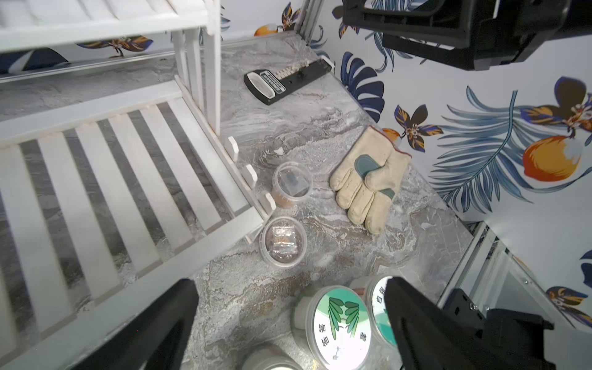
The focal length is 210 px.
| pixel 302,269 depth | 35 centimeters. |
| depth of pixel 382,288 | 28 centimeters. |
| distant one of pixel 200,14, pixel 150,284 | Pixel 150,284. |
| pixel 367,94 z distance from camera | 64 centimeters. |
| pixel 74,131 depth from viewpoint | 22 centimeters. |
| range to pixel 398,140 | 62 centimeters. |
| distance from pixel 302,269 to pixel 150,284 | 23 centimeters. |
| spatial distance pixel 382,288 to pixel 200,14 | 34 centimeters. |
